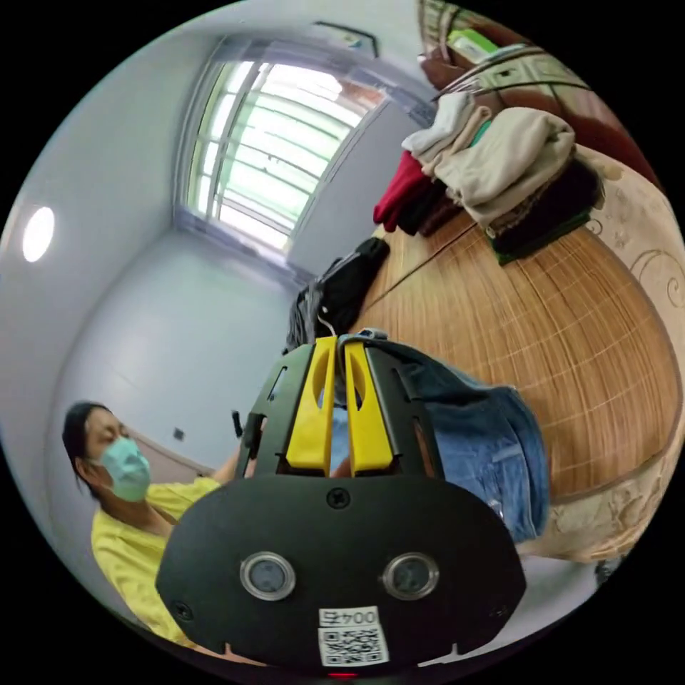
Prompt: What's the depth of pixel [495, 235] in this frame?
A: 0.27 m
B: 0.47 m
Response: A

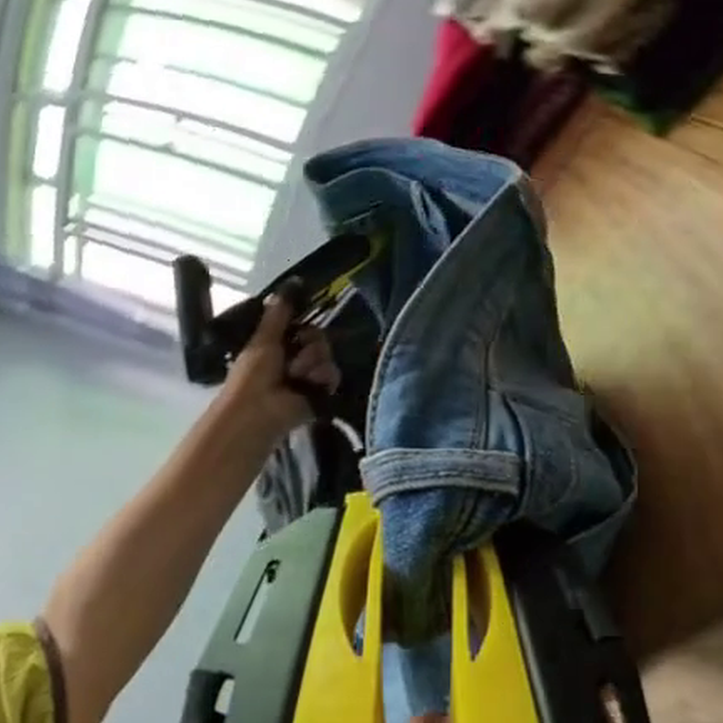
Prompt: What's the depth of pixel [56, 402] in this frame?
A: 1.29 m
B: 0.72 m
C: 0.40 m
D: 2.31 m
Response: D

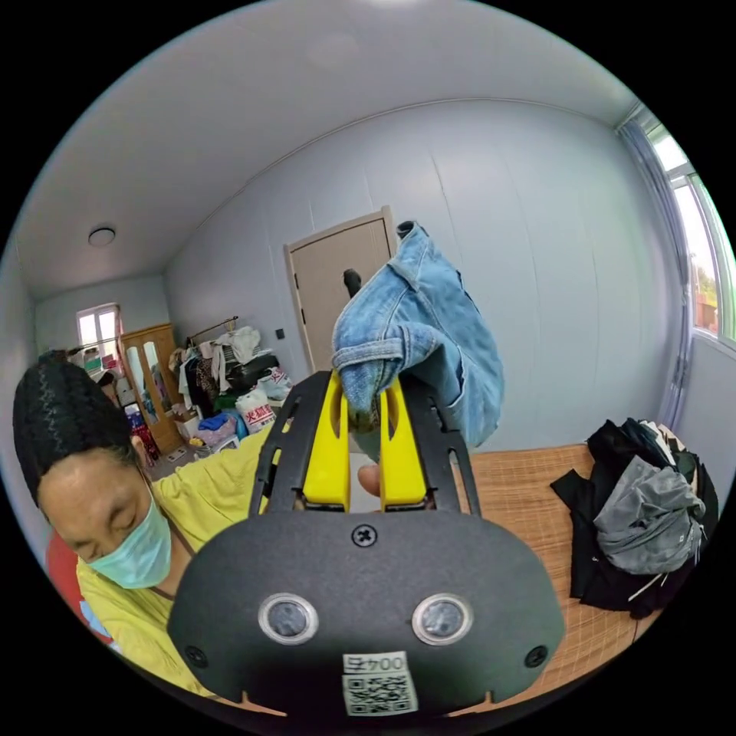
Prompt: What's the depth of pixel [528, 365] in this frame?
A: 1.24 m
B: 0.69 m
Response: A

